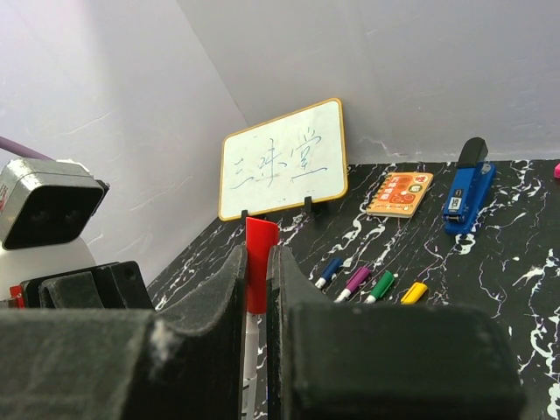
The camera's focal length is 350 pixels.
what's the real distance point (274, 37) to point (388, 142)
A rough figure will do. 31 cm
which one closer to camera, point (474, 164) or point (153, 175)? point (474, 164)
How much distance separates the camera from point (470, 157)? A rough figure will do. 48 cm
Find the distance between point (274, 37) and the camera. A rough figure will do. 68 cm
I want to know how far point (340, 158) is from the camera. A rough figure will do. 63 cm
Looking at this photo, is point (353, 29) or point (388, 142) farther from where the picture was taken? point (388, 142)
Point (340, 158) and point (153, 175): distance? A rough figure will do. 41 cm
